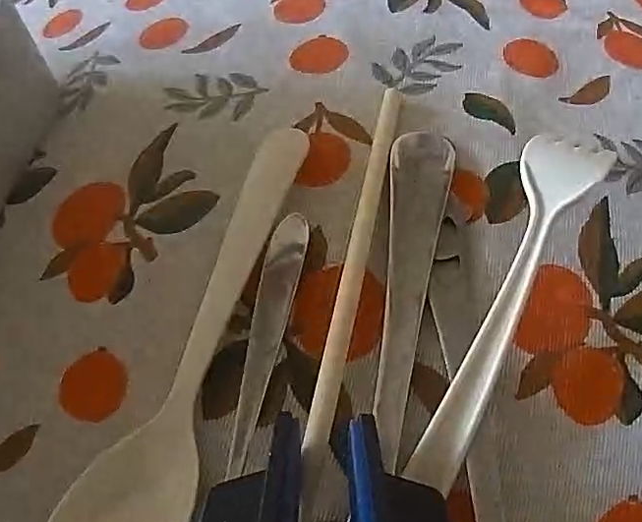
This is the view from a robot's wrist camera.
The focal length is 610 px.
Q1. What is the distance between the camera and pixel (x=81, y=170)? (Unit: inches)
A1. About 7.8 inches.

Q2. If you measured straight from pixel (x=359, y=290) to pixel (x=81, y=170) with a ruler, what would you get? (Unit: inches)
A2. Around 4.3 inches.

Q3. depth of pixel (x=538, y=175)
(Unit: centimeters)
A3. 14.9 centimeters or so.

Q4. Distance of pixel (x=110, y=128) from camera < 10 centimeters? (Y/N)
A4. N.

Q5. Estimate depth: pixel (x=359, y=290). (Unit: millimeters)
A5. The camera is 156 millimeters from pixel (x=359, y=290).

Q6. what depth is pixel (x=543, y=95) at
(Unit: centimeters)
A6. 19.1 centimeters.

